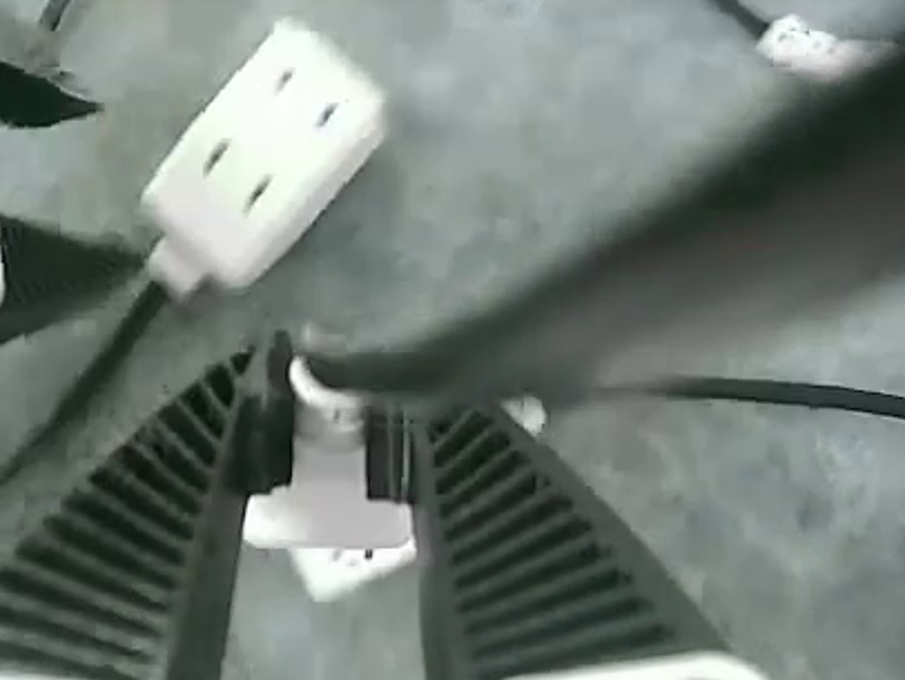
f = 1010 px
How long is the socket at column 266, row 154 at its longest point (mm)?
65 mm
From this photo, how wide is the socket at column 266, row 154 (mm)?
34 mm
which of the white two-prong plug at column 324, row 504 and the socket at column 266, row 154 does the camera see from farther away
the socket
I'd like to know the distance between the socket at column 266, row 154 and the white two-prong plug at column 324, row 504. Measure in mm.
105 mm
